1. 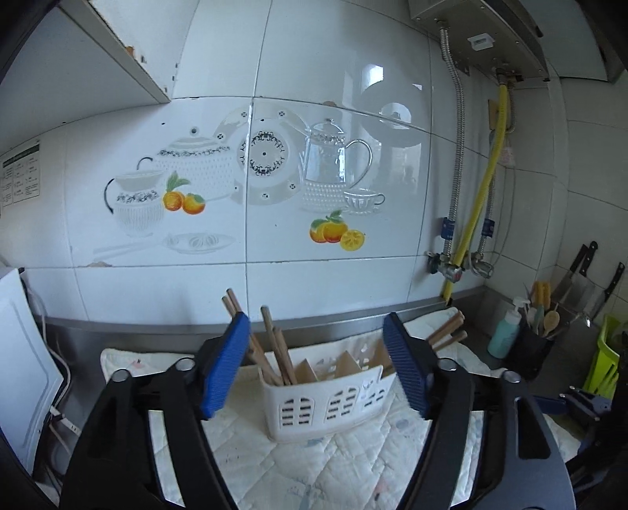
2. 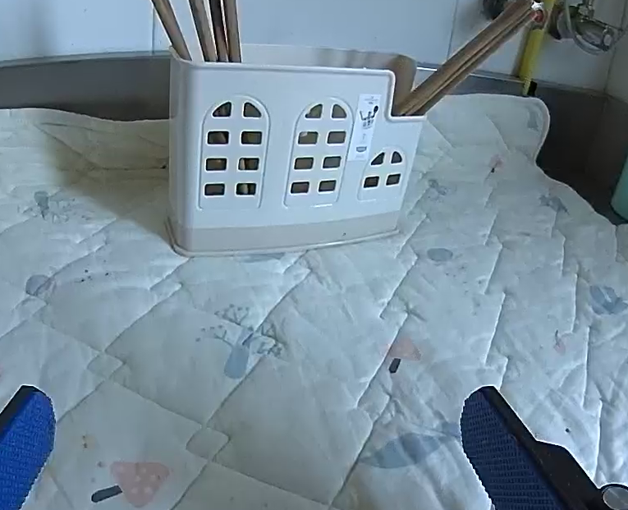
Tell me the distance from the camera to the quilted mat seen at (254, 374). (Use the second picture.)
278 millimetres

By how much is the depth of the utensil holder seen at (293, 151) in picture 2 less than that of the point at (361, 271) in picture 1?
92 millimetres

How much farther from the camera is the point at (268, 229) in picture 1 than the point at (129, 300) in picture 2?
49 millimetres

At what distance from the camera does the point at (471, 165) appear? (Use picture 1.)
451 millimetres

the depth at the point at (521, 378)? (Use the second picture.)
303 millimetres

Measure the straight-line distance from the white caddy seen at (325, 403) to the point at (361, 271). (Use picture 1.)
242 millimetres

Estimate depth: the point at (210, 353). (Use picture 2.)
284 millimetres

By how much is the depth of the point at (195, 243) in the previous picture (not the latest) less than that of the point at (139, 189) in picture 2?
101 millimetres

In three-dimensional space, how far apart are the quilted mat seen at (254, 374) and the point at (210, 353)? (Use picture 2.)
29 millimetres

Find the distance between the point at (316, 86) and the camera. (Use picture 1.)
308 millimetres

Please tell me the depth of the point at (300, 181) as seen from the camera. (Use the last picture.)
359 millimetres

